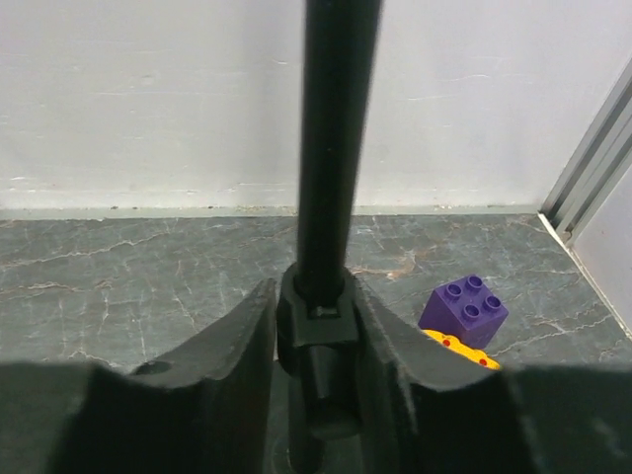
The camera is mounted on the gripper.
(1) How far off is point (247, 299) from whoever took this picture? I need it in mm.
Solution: 122 mm
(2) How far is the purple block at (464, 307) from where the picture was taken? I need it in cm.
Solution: 23.8 cm
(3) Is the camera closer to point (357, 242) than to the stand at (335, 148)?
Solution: No
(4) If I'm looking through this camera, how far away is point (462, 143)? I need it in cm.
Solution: 34.2 cm
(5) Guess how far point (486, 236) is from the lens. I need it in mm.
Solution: 343 mm
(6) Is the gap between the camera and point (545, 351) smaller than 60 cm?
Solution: Yes
